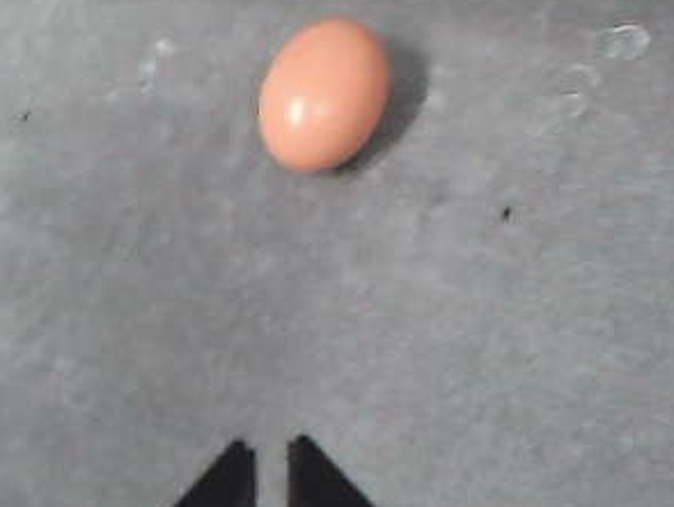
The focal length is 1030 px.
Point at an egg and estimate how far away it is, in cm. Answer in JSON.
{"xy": [326, 86], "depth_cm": 35.4}
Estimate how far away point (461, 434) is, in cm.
31.8
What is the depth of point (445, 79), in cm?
38.2
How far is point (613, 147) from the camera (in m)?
0.345
